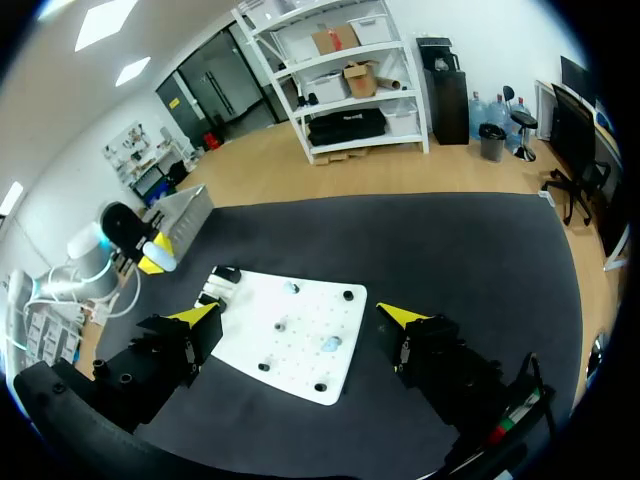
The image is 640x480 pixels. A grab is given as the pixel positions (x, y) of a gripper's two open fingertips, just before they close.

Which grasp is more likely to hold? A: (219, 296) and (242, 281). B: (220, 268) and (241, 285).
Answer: B

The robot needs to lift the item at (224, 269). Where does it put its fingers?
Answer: [[225, 292], [235, 262]]

